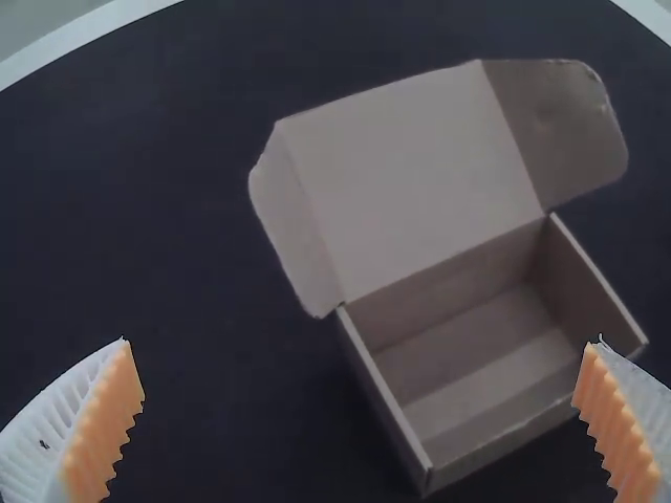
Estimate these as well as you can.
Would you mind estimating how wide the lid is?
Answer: 123 mm.
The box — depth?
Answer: 381 mm.
